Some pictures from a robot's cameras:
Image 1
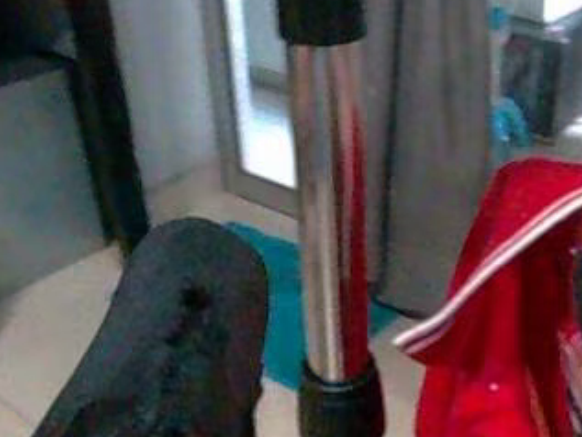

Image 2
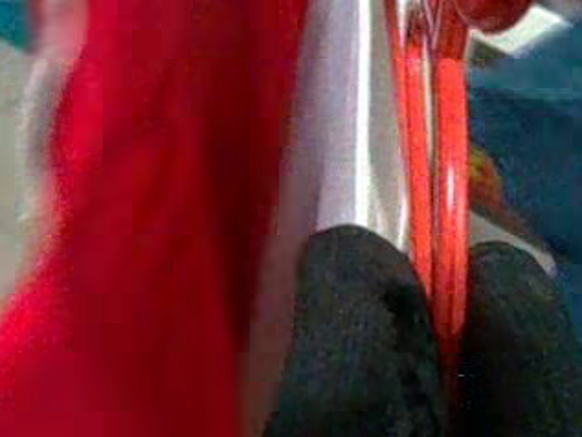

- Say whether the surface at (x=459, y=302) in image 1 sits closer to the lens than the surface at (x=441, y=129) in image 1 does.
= Yes.
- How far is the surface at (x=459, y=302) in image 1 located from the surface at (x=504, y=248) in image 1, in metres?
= 0.031
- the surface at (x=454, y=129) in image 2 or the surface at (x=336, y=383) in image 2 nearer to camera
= surface at (x=336, y=383) in image 2
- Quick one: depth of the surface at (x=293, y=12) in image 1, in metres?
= 0.209
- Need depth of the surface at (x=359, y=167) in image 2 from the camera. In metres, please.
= 0.107
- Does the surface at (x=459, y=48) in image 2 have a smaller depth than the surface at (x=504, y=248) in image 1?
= Yes.
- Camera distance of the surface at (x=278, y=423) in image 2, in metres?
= 0.062
